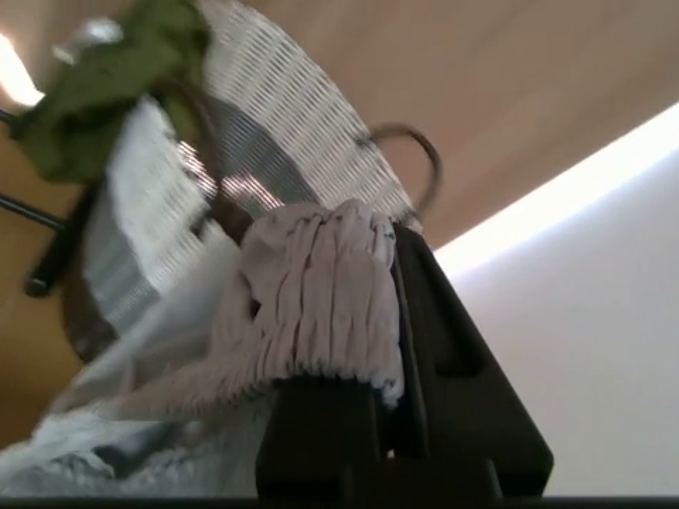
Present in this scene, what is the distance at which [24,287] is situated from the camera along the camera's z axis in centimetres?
65.3

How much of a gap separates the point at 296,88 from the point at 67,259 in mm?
411

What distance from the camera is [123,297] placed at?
0.532 metres

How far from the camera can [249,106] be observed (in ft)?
2.214

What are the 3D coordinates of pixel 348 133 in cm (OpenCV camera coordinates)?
(1.3, -17.4, 66.3)

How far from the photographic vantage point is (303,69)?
0.653 metres

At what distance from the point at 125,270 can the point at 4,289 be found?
0.293 metres

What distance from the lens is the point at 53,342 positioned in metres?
0.665

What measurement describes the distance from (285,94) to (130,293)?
35.4cm

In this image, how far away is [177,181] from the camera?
428 millimetres

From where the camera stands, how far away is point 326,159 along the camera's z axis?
0.680 m

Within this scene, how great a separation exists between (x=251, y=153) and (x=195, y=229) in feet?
0.971

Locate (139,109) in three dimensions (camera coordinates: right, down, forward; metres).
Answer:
(-0.187, -0.135, 0.427)

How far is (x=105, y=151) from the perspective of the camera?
18.39 inches

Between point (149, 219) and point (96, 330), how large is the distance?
0.248m

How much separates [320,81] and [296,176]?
0.141m

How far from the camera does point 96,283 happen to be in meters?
0.560

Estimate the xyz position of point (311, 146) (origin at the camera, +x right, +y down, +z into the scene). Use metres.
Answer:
(-0.041, -0.160, 0.683)

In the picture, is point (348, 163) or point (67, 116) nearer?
point (67, 116)

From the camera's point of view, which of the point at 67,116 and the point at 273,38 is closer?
the point at 67,116
